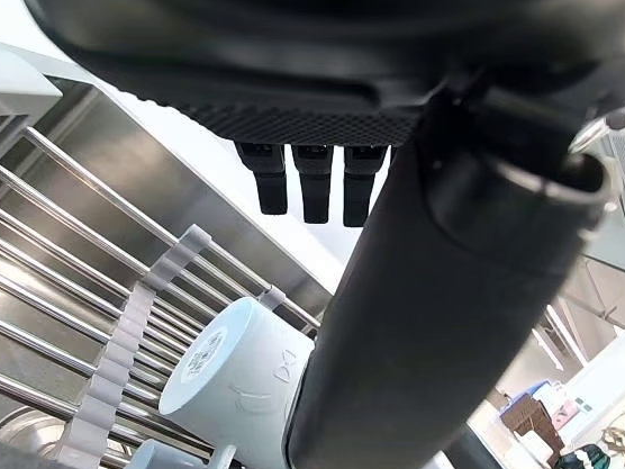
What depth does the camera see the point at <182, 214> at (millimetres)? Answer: 399
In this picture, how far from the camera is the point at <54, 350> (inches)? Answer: 7.1
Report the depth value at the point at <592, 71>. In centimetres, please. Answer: 4.0
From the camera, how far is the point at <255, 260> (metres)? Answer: 0.437
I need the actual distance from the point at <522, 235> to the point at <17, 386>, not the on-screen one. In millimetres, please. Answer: 189
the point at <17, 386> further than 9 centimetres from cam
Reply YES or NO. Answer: YES.
